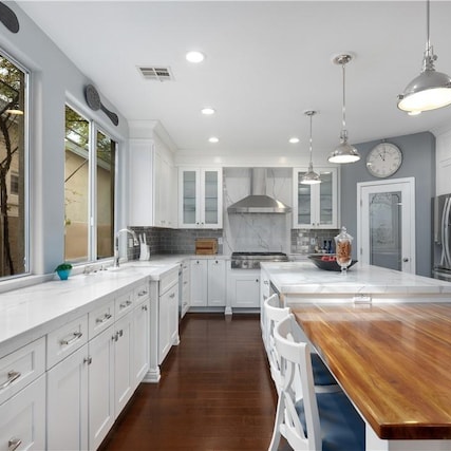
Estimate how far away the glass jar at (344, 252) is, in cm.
264.8
